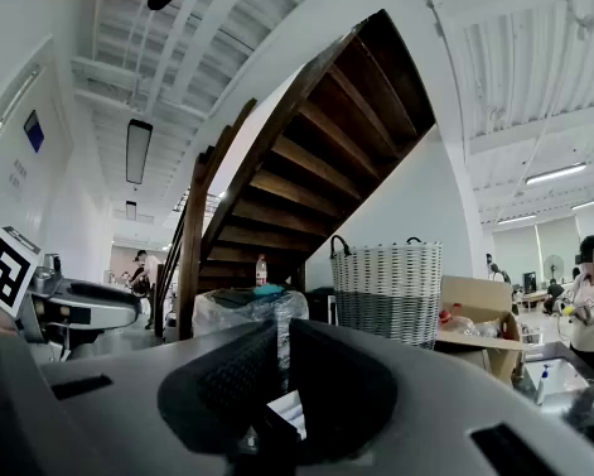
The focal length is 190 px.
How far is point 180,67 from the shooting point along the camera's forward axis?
0.830m

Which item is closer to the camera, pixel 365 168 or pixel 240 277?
pixel 365 168

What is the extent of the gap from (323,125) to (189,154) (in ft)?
5.004

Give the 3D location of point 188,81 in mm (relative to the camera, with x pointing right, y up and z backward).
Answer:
(-721, 1059, -938)

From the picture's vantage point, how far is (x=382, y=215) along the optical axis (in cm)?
181.3

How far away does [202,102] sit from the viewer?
4.350 ft

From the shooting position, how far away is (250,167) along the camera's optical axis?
3.780 ft

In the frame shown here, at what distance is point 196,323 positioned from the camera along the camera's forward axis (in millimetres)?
1053

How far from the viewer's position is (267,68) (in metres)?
0.919

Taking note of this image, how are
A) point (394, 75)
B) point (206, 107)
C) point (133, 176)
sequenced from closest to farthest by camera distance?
point (394, 75) < point (206, 107) < point (133, 176)

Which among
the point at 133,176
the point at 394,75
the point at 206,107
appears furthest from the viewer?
the point at 133,176

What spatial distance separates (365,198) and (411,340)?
165.2 centimetres

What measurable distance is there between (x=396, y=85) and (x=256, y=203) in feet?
4.877

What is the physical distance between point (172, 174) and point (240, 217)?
5.555 ft

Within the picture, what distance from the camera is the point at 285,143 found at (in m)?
1.179

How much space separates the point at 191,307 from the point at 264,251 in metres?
0.942

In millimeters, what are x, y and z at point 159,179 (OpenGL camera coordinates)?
(-2034, 854, -2352)

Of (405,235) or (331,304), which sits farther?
(405,235)

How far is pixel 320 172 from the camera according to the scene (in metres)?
1.443

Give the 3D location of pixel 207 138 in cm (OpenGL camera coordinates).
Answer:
(-82.8, 93.0, -153.3)

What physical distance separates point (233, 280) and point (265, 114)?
5.553 ft

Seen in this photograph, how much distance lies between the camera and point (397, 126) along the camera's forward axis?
1.455 meters

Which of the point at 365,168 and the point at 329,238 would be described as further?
the point at 329,238
